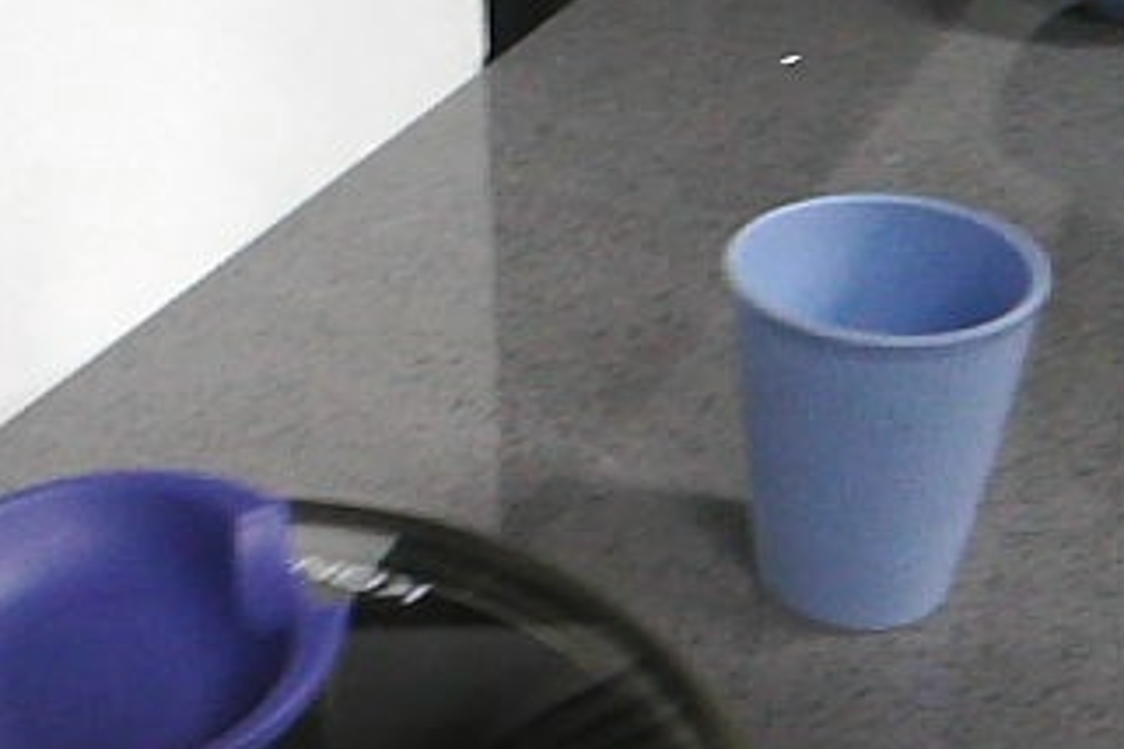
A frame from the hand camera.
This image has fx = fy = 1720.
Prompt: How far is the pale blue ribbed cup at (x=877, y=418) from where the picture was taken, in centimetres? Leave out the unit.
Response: 44.5

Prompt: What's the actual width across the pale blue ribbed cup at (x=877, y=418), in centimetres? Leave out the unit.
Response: 7.0

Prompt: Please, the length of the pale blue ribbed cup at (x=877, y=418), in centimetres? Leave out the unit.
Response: 12.0

